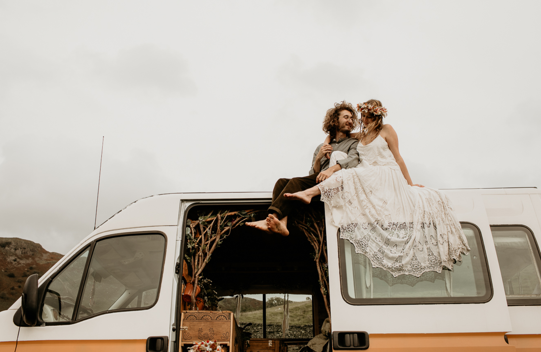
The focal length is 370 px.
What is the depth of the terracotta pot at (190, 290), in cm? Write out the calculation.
Endpoints: (191, 282), (184, 301)
Real span ≈ 20.3 cm
Apparent span = √((191 - 184)² + (301 - 282)²) = 20 px
Distance from the camera = focal length × real span / apparent span = 370 × 20.3 / 20 = 375.6 cm
